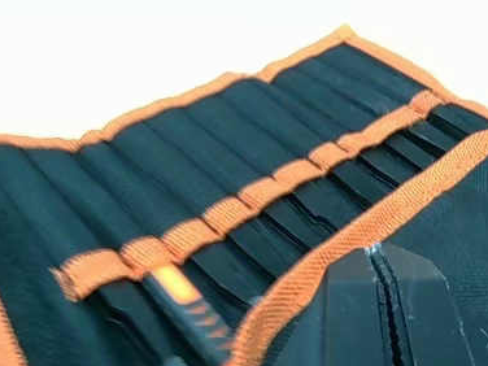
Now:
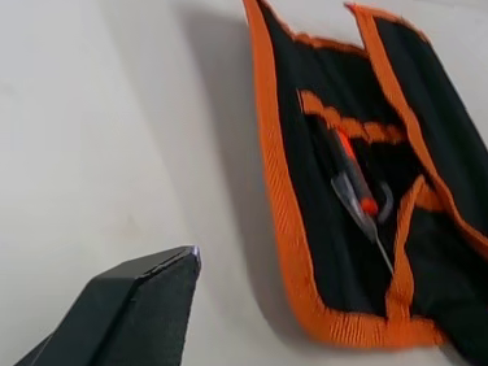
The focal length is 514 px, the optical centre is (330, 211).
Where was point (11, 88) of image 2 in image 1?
out of view
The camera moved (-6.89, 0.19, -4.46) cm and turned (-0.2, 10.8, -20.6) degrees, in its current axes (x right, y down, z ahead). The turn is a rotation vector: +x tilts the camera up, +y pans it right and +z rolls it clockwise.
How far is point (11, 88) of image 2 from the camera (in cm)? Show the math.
Match in image 1: out of view, so can't triangulate
Estimated depth ≈ 16.0 cm
